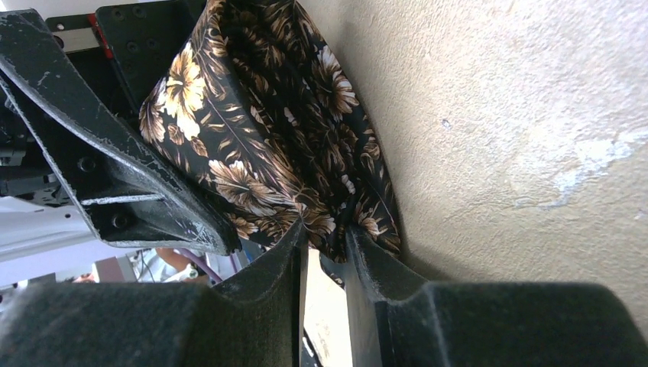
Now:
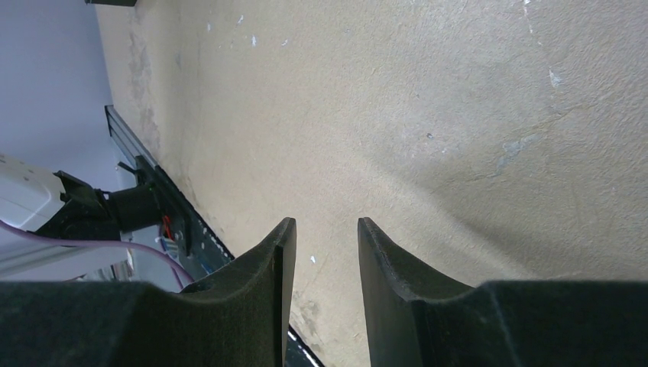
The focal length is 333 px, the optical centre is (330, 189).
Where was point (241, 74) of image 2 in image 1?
hidden
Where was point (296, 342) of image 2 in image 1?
[312, 358]
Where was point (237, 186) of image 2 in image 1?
hidden
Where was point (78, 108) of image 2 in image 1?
hidden
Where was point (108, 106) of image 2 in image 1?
hidden
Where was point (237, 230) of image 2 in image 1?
hidden
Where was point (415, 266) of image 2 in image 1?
on the gripper
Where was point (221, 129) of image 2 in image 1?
hidden
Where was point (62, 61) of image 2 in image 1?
hidden
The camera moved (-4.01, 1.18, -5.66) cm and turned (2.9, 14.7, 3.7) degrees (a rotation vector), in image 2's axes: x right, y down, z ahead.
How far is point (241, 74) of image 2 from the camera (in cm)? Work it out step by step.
Same point in image 1: hidden, so can't triangulate
Estimated depth ≈ 25.9 cm
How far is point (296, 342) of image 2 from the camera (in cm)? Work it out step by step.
Same point in image 1: (312, 358)
Lens distortion: small
With the camera's turn undone = (312, 358) rotated by (-2.9, -14.7, -3.7) degrees = (234, 392)
Shift in x = 234 − 296 = -62 px
Pixels from centre = 234 − 330 = -96 px
Depth = (focal length × move right − pixels from centre × move ahead) / shift = (333 × (-4.01) − (-96) × (-5.66)) / (-62) = (-1335.33 − 543.36) / (-62) = -1878.69 / (-62) = 30.3 cm
